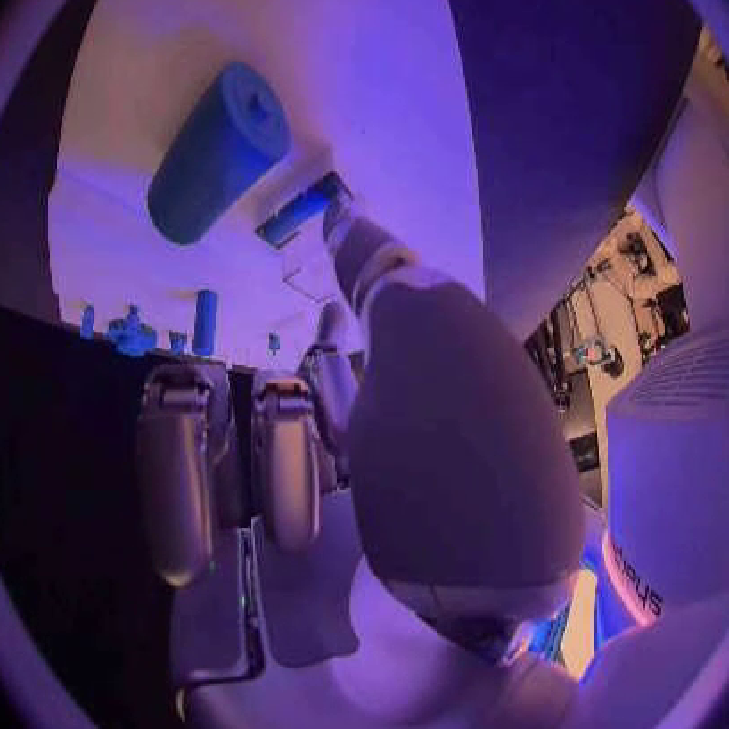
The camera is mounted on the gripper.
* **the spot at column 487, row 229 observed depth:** 16 cm.
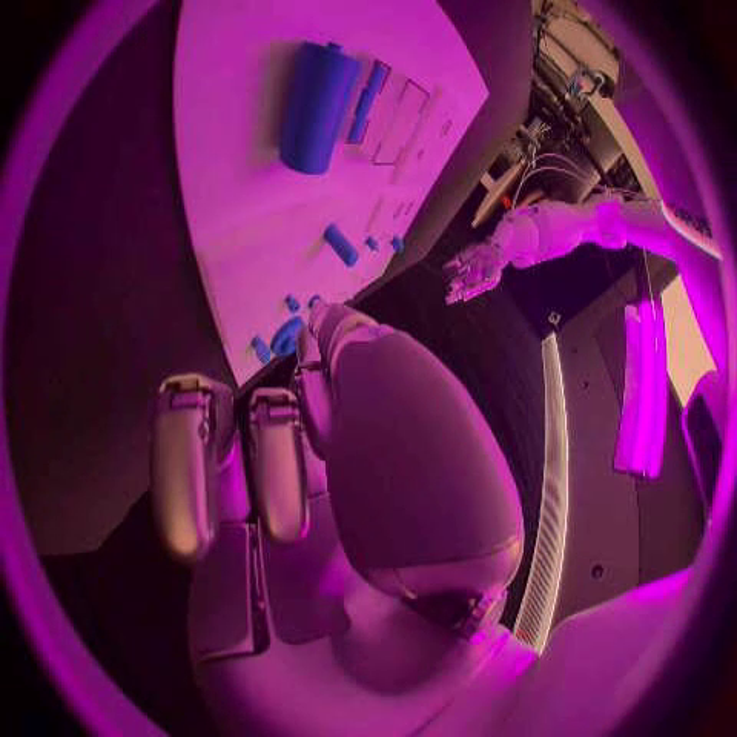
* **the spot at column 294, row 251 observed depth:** 17 cm.
